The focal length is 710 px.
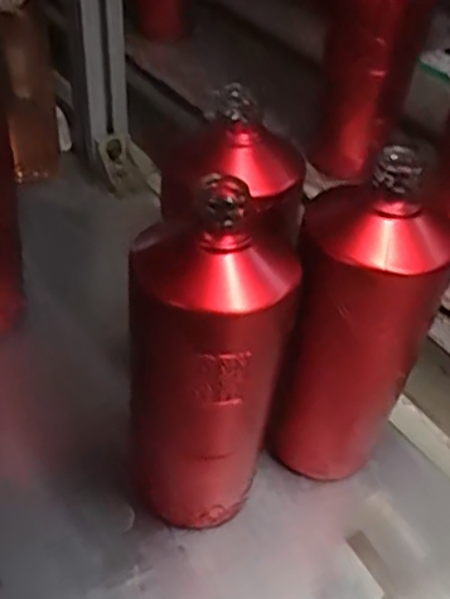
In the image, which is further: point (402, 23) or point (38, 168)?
point (38, 168)

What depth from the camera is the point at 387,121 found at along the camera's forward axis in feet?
2.315

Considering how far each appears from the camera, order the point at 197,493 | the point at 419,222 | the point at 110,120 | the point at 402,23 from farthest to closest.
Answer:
the point at 110,120 > the point at 402,23 > the point at 197,493 > the point at 419,222

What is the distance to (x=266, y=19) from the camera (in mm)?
1281

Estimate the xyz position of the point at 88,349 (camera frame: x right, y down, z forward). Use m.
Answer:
(-0.103, 0.038, 0.531)

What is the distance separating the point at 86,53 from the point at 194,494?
46.5 cm

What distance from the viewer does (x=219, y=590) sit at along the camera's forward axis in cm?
40.7

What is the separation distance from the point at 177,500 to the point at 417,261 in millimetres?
191

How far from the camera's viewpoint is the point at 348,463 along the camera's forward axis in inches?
18.34

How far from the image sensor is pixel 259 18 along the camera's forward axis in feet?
4.131

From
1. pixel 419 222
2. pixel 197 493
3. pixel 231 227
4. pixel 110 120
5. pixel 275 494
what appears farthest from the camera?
pixel 110 120

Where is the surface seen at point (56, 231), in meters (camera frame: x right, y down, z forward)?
(-0.168, -0.067, 0.707)

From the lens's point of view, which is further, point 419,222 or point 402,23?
point 402,23

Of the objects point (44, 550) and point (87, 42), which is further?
point (87, 42)

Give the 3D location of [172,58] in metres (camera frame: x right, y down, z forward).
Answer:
(-0.085, -0.381, 1.154)

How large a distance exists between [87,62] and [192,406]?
1.536ft

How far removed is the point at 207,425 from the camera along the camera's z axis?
1.176 feet

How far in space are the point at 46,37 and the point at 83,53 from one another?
0.081 m

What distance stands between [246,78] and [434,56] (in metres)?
0.405

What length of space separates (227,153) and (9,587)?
10.88 inches

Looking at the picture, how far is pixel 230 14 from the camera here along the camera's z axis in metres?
1.189

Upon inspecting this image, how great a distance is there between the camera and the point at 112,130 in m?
0.734

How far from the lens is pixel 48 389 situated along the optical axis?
0.516 m
